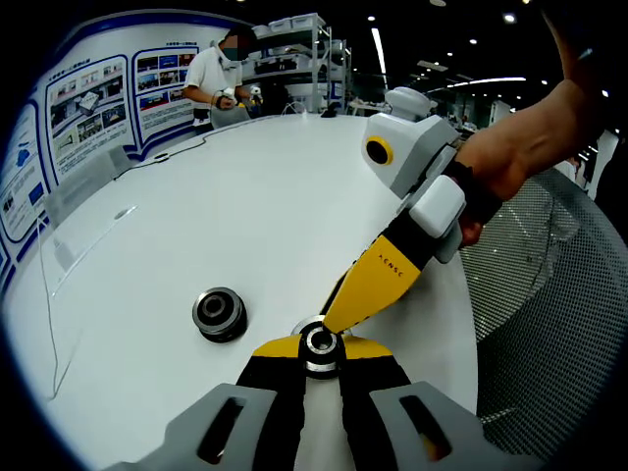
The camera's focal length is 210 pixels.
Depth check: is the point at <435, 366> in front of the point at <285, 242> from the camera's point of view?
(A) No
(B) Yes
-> (B) Yes
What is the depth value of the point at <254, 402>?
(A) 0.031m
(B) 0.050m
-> (B) 0.050m
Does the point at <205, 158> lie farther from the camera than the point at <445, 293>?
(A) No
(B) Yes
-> (B) Yes
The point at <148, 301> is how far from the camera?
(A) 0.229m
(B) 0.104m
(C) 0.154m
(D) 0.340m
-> (C) 0.154m
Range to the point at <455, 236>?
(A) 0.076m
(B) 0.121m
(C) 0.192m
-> (B) 0.121m
